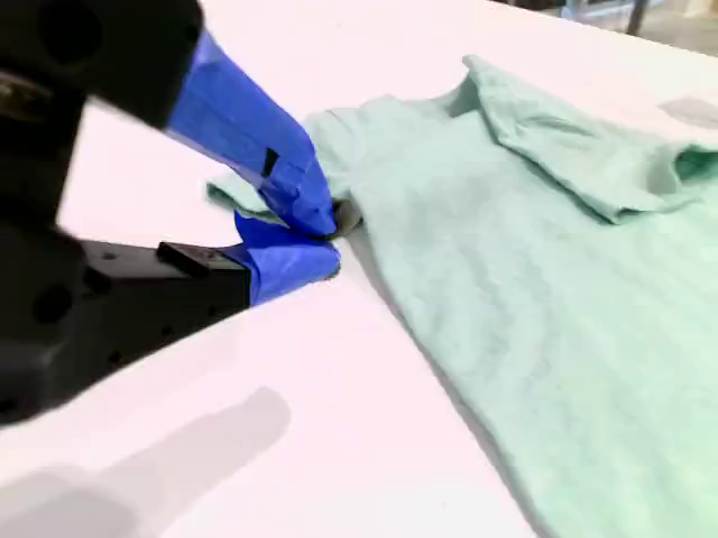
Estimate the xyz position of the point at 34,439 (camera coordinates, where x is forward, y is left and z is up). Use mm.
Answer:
(131, 92, -52)

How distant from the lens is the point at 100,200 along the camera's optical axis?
232 millimetres

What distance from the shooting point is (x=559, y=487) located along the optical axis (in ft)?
0.397

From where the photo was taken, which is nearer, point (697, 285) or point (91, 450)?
point (91, 450)

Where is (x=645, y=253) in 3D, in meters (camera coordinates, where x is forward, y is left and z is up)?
(0.202, -0.107, 0.003)

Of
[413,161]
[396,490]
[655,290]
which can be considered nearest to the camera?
[396,490]

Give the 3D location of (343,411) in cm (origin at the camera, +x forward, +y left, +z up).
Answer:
(14.0, 1.2, -4.8)

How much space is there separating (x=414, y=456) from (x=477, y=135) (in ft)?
0.653

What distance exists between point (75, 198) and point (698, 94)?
1.244 feet

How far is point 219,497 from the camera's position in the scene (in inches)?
4.70

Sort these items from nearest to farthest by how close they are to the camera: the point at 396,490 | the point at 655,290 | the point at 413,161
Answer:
the point at 396,490 → the point at 655,290 → the point at 413,161

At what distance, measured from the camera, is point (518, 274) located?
0.617 ft

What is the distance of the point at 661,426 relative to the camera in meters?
0.136

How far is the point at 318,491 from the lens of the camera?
0.121 metres

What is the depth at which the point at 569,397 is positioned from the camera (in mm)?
142

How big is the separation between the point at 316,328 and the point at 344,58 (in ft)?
0.996

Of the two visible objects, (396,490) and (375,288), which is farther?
(375,288)

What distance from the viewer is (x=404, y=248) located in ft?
0.651

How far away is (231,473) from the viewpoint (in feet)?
0.408

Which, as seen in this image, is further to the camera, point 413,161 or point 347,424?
point 413,161

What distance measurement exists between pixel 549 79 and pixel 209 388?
0.343 metres

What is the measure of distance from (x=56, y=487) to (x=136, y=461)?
0.018 metres

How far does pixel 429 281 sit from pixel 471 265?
2.1cm
